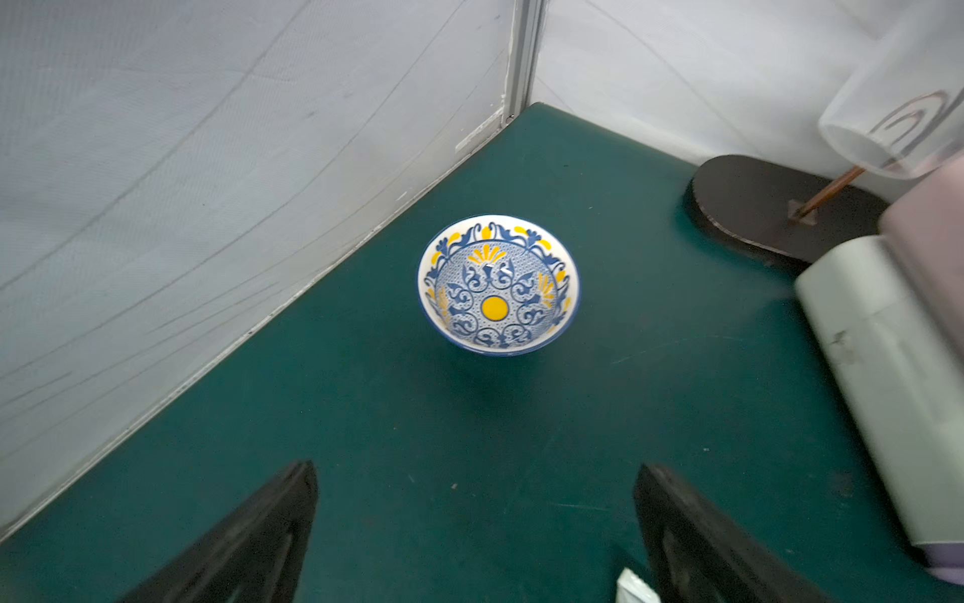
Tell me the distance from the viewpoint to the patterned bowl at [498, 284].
11.7 inches.
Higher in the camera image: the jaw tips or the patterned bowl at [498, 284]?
The patterned bowl at [498, 284].
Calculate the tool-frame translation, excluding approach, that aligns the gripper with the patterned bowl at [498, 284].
Right 0.7 inches; down 1.5 inches.
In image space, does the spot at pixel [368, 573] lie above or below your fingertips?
Below.
